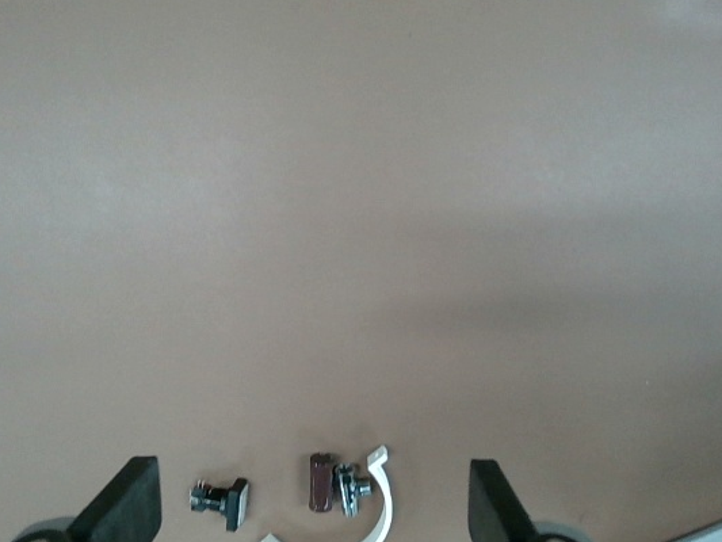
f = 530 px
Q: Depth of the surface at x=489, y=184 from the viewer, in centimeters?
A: ~58.5 centimetres
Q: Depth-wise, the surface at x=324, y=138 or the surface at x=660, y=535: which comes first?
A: the surface at x=324, y=138
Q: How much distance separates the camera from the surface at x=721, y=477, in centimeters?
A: ~65.5 centimetres
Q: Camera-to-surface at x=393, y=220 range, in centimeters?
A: ~58.2 centimetres
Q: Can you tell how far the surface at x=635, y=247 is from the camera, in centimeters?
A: ~60.8 centimetres
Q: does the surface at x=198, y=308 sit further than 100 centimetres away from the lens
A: no
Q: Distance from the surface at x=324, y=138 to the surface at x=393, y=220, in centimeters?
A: ~11.5 centimetres
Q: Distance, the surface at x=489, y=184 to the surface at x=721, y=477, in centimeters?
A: ~47.5 centimetres
